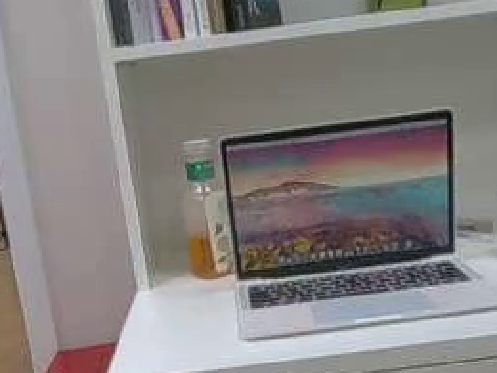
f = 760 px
> I'm wondering whether the laptop is less wide than 57 centimetres. (yes/no)
Yes.
> What's the distance to the laptop from the camera position? A rough figure will do. Spell it out.
One hundred centimetres.
